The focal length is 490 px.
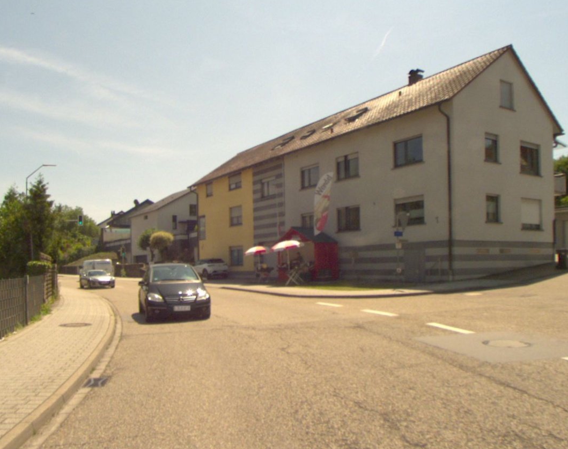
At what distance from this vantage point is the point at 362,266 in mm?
25597

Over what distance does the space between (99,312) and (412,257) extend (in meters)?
14.2

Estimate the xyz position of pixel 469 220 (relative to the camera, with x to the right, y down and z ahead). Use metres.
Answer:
(7.79, -0.09, 22.11)

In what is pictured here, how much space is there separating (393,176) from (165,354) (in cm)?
1800

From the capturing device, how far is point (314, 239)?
1023 inches

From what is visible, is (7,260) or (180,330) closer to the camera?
(180,330)

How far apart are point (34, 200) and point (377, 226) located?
1622 cm

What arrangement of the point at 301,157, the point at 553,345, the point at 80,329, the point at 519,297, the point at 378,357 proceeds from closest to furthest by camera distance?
the point at 378,357, the point at 553,345, the point at 80,329, the point at 519,297, the point at 301,157

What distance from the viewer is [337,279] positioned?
26323mm

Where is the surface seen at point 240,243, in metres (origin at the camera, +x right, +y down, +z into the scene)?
(-3.35, 1.40, 35.22)

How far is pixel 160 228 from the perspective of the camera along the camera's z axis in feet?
187

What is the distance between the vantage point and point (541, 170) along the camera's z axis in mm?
26321

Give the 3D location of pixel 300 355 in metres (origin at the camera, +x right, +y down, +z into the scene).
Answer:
(0.25, 2.29, 8.41)

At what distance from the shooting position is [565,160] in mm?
80443

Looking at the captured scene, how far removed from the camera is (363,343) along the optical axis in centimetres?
956

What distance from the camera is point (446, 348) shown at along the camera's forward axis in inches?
345

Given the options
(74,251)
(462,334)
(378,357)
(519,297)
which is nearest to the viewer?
(378,357)

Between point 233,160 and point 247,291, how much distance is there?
21142 mm

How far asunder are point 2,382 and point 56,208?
55.4ft

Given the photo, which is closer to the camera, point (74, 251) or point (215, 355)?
point (215, 355)

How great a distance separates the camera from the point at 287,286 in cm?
2460

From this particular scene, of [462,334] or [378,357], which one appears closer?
[378,357]

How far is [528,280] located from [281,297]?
10.5 metres
